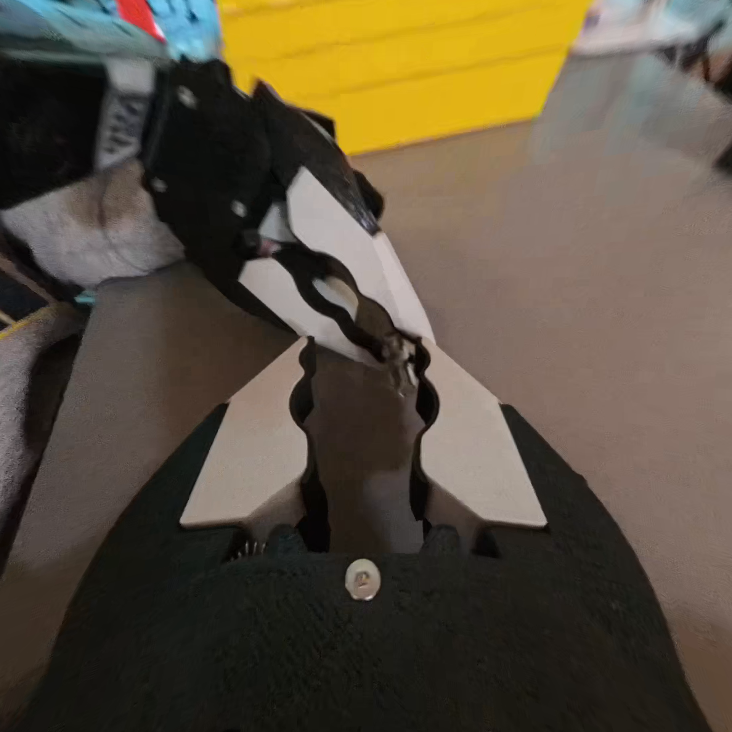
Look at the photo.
If I drew a straight line from point (663, 191) to point (522, 419), how long would it be (centimeters)? 29.3
If I drew a straight line from point (492, 368) to point (121, 191), how long would it be (centimeters)? 25.2
If I drew a straight line from point (50, 641) to point (729, 72), how long would it be (centimeters)? 76.5
